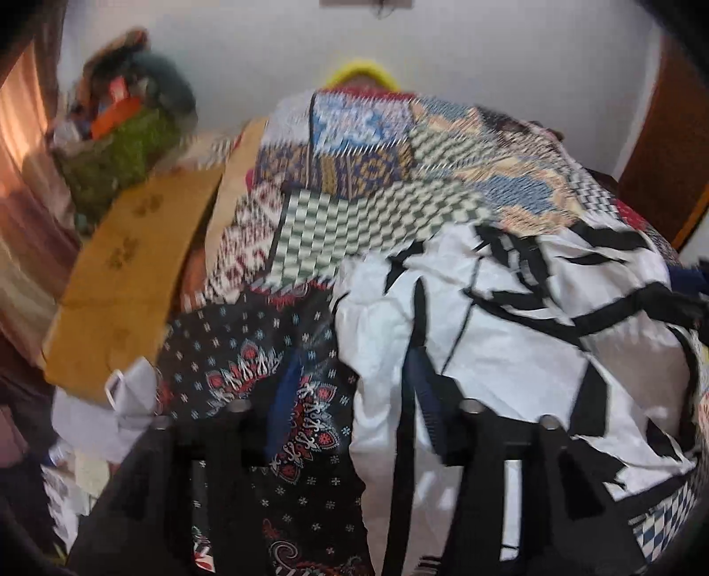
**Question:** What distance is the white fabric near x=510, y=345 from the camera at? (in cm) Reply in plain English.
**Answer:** The scene depth at the white fabric near x=510, y=345 is 15.0 cm.

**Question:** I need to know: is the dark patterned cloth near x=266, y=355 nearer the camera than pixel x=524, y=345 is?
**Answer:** no

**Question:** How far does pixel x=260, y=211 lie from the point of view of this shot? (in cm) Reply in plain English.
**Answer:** Pixel x=260, y=211 appears at a camera distance of 35.8 cm.

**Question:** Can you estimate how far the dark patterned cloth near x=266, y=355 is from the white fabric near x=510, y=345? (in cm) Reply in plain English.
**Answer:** As the crow flies, the white fabric near x=510, y=345 to the dark patterned cloth near x=266, y=355 is 17.2 cm.

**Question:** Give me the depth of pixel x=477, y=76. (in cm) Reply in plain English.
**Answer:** The scene depth at pixel x=477, y=76 is 99.6 cm.

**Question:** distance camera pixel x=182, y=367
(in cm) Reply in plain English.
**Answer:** The camera's distance to pixel x=182, y=367 comes out to 18.4 cm.

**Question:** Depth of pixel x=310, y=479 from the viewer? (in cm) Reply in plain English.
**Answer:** Seen from the camera, pixel x=310, y=479 lies at a depth of 15.0 cm.

